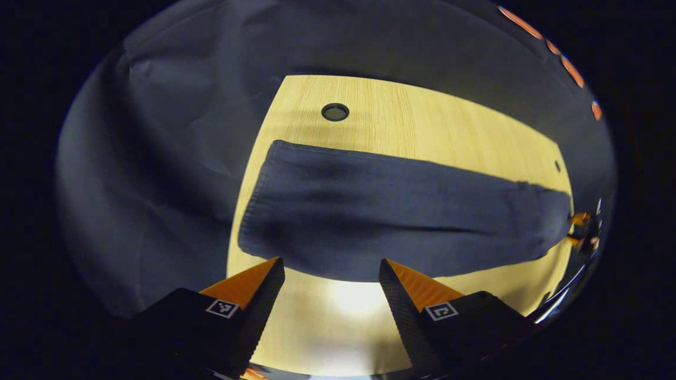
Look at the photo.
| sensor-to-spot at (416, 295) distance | 3.3 inches |
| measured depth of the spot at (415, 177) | 11.8 inches |
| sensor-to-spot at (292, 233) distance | 10.2 inches |
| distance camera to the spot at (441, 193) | 11.5 inches |
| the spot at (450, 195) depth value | 11.5 inches |
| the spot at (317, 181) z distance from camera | 11.4 inches |
